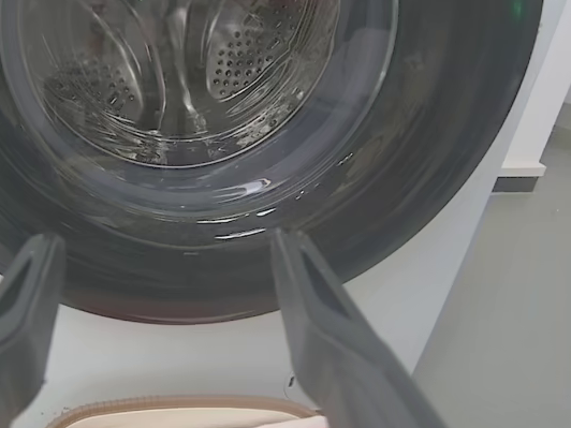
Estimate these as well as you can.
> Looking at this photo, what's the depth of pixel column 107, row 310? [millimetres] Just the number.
458
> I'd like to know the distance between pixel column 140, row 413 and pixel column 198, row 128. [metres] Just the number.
0.284
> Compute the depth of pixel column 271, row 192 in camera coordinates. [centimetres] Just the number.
49.3
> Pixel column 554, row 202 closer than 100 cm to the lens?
No.
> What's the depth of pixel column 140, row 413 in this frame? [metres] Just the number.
0.503
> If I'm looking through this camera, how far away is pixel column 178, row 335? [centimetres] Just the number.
54.9
